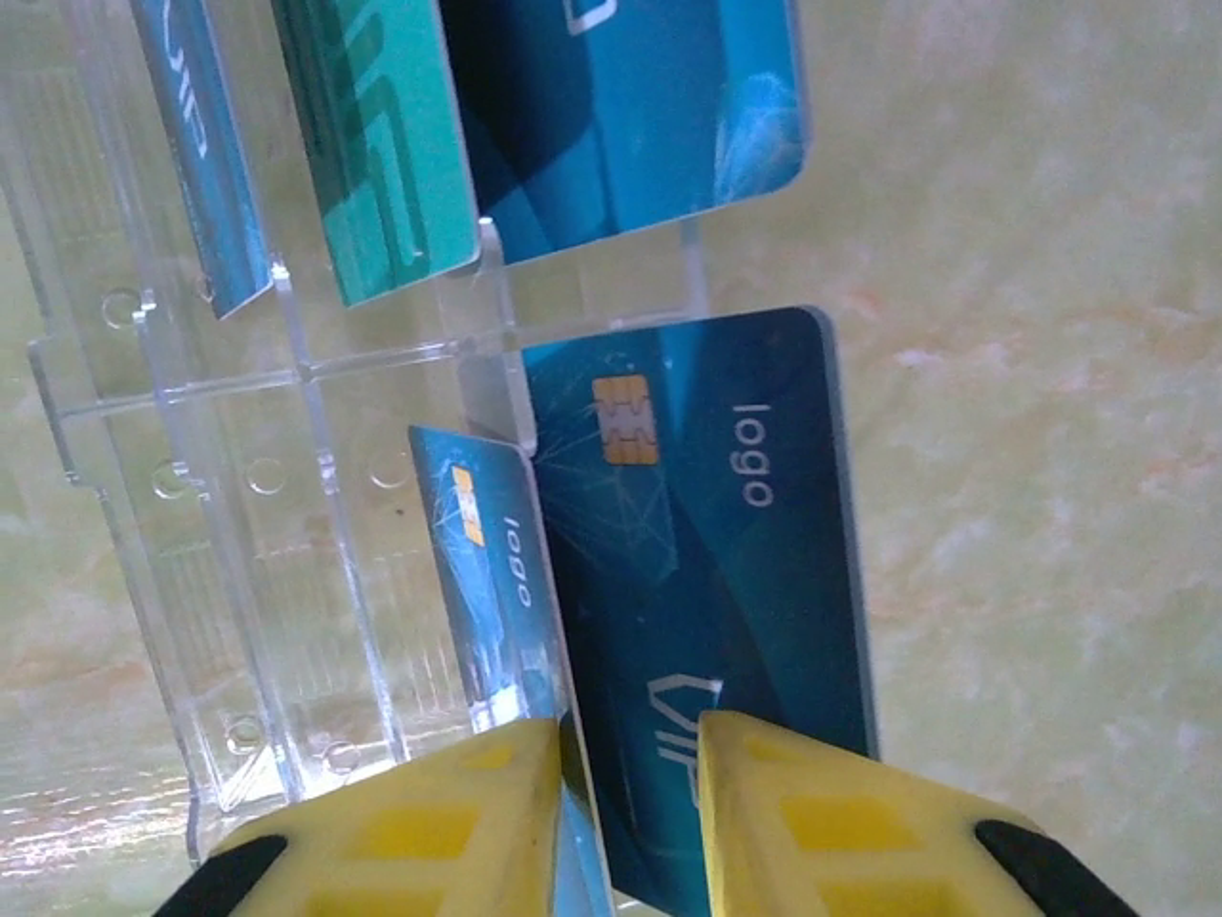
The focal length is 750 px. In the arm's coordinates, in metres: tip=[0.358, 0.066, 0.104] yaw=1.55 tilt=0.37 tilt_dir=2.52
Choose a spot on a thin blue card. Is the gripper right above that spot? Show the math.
Thin blue card: at (487, 574)
Spot straight below the gripper: (618, 725)
Offset right in the image ≈ -0.015 m
Offset up in the image ≈ 0.018 m
Image right, in the arm's axes = (cos(yaw), sin(yaw)) = (cos(1.55), sin(1.55)) = (0.021, 1.000)
Image up, in the arm's axes = (-sin(yaw), cos(yaw)) = (-1.000, 0.021)
Move = offset right × image right + offset up × image up = -0.015 × (0.021, 1.000) + 0.018 × (-1.000, 0.021) = (-0.018, -0.015) m
New position = tip + move = (0.358, 0.066) + (-0.018, -0.015) = (0.340, 0.051) m
Length of the move = √((-0.018)² + (-0.015)²) = 0.023 m
Lined up (within 0.02 m)? 0.023 ≥ 0.02, so no
